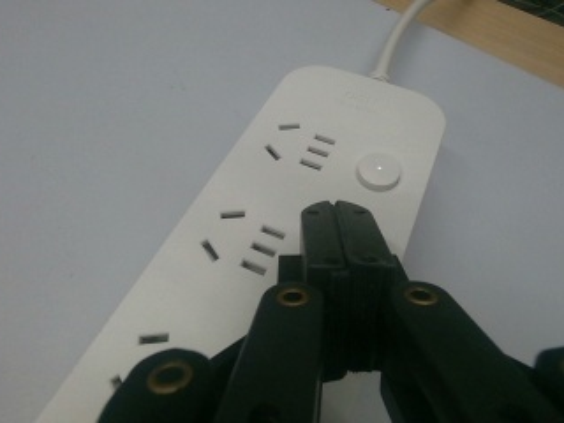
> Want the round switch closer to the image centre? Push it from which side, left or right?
right
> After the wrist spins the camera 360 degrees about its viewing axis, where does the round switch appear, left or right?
right
